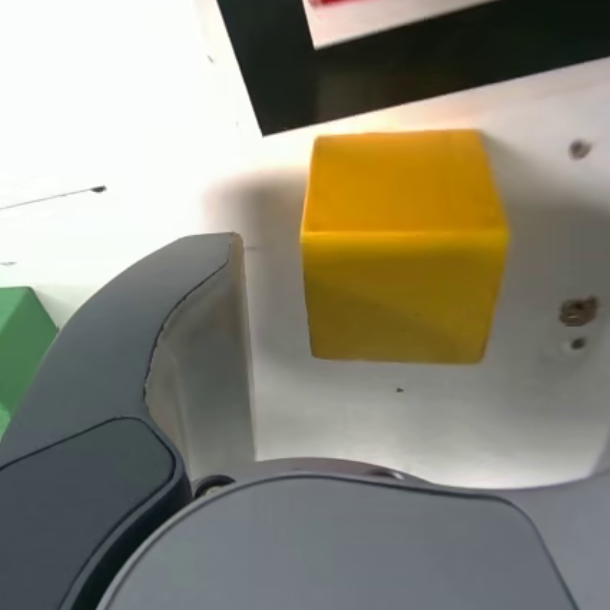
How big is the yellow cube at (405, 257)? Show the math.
Real size ≈ 5.4 cm
Edges: (405, 132), (405, 361)
Apparent size = 361 - 132 = 229 px
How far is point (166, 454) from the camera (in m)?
0.070
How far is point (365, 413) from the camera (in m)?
0.216
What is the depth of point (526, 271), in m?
0.158
